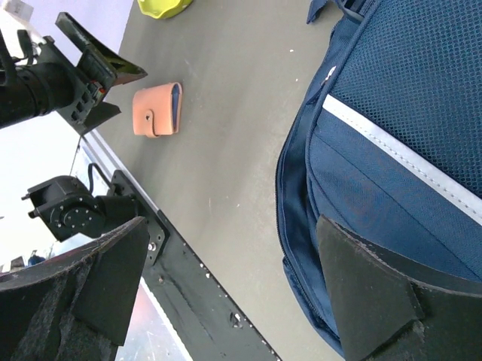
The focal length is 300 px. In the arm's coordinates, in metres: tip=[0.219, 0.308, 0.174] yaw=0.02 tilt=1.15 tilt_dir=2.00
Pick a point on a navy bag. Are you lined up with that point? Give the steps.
Navy bag: at (380, 157)
Spot straight below the gripper: (351, 220)
Error right in the image ≈ 0.053 m
Error up in the image ≈ 0.038 m
Image right, in the arm's axes = (cos(yaw), sin(yaw)) = (cos(0.02), sin(0.02)) = (1.000, 0.020)
Image up, in the arm's axes = (-sin(yaw), cos(yaw)) = (-0.020, 1.000)
Move = error right * image right + error up * image up = 0.053 * (1.000, 0.020) + 0.038 * (-0.020, 1.000) = (0.052, 0.039) m
Goal = tip + move = (0.219, 0.308) + (0.052, 0.039) = (0.271, 0.347) m
Length of the move = sqrt(0.052^2 + 0.039^2) = 0.065 m
Lined up (within 0.02 m)? 0.065 >= 0.02, so no
